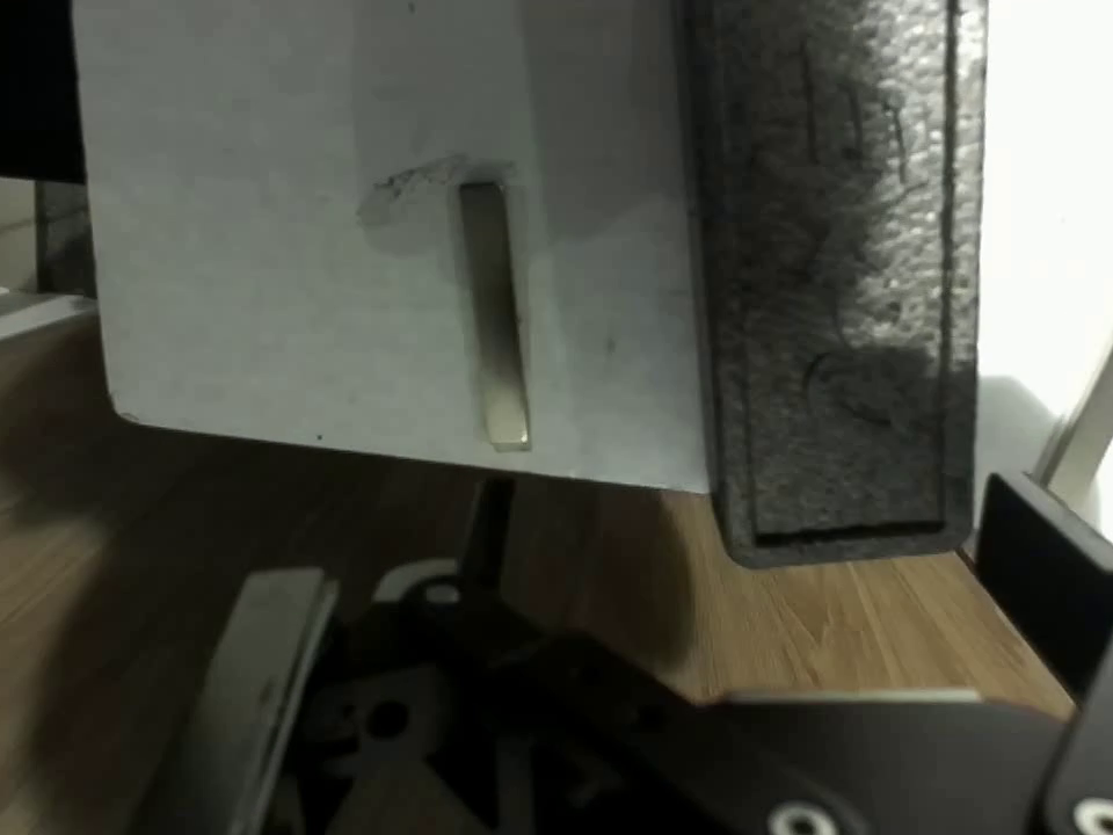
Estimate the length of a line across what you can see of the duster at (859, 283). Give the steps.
Real span ≈ 5.1 cm
Edge pixels: (700, 283), (979, 283)
Span in the image = 979 - 700 = 279 px
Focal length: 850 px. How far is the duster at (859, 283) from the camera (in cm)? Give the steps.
Distance = focal length · real span / span in the image = 850 · 5.1 / 279 = 15.5 cm
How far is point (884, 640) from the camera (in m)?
0.512
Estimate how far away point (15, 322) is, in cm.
91.3
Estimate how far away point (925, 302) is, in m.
0.159
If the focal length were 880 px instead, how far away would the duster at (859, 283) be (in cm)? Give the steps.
Distance = focal length · real span / span in the image = 880 · 5.1 / 279 = 16.1 cm
